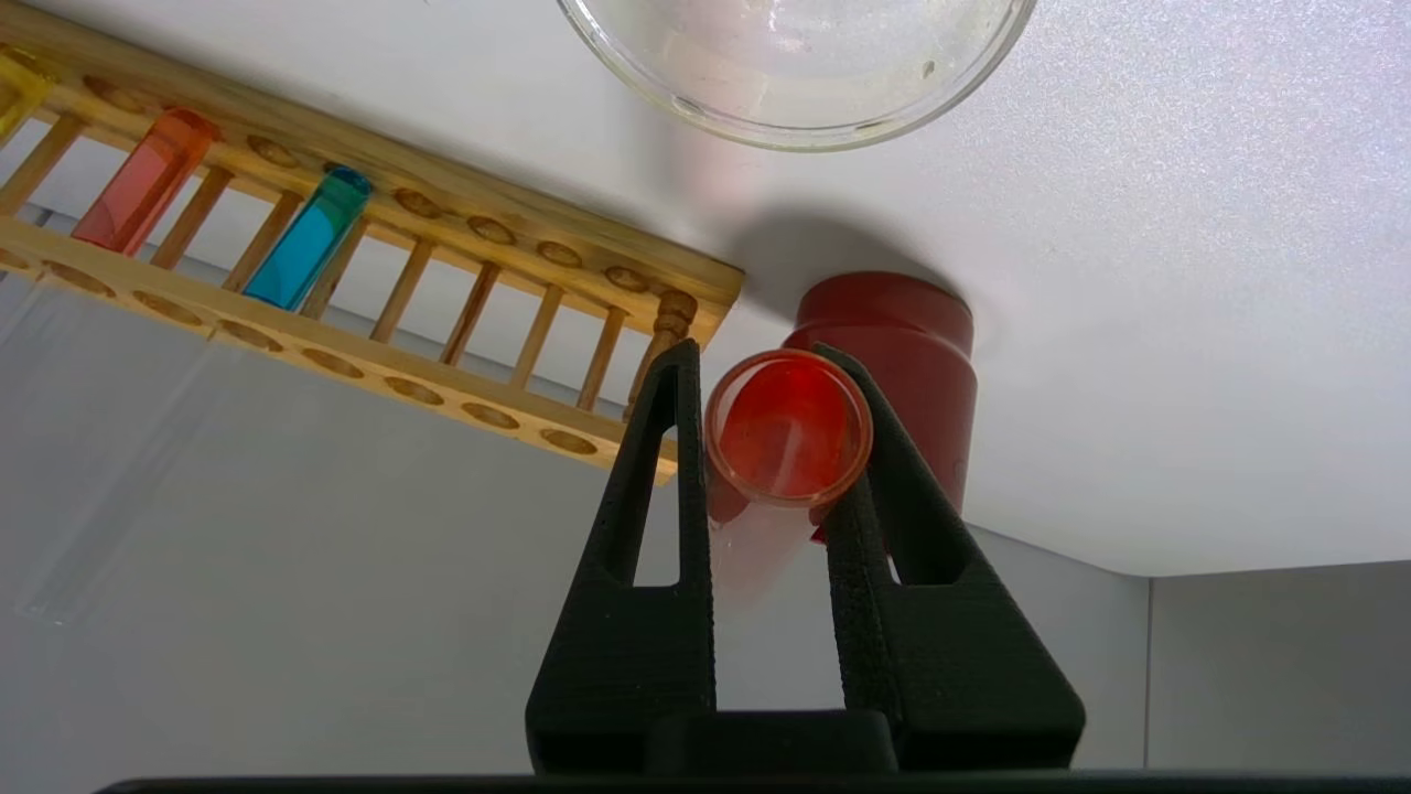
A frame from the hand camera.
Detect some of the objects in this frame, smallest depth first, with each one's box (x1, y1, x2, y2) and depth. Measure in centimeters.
1. clear glass dish: [559, 0, 1035, 151]; 17.2 cm
2. dark red plastic bottle: [785, 272, 977, 511]; 24.8 cm
3. test tube with blue liquid: [244, 167, 371, 311]; 24.8 cm
4. wooden test tube rack: [0, 0, 743, 466]; 26.0 cm

